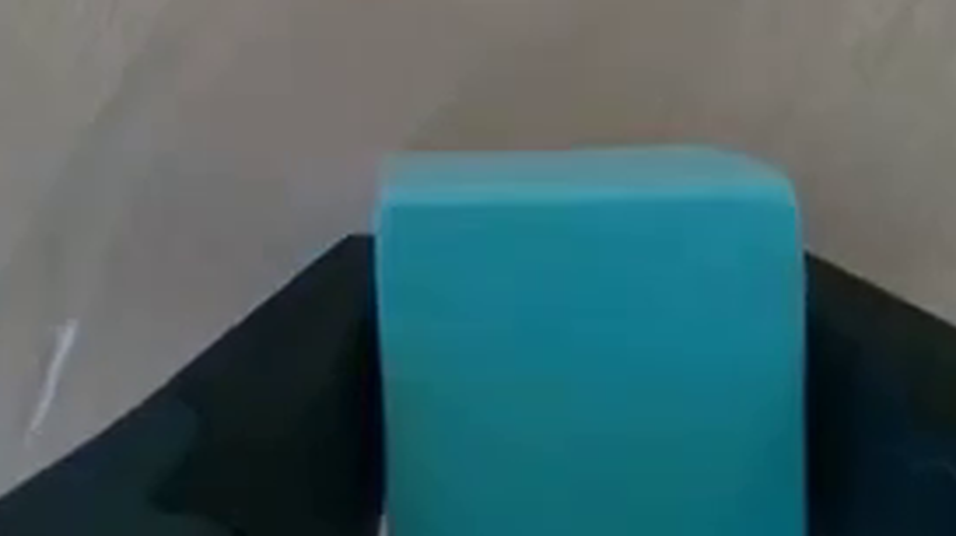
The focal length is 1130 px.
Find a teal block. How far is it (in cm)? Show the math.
Pixel: (590, 366)
Opposite edges: (384, 368), (801, 362)
Apparent size = √((801 - 384)² + (368 - 362)²) = 417 px
Physical size ≈ 3.0 cm
Depth = focal length × physical size / apparent size = 1130 × 3.0 / 417 = 8.1 cm
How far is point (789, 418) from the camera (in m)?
0.081
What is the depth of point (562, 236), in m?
0.081
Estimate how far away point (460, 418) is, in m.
0.081
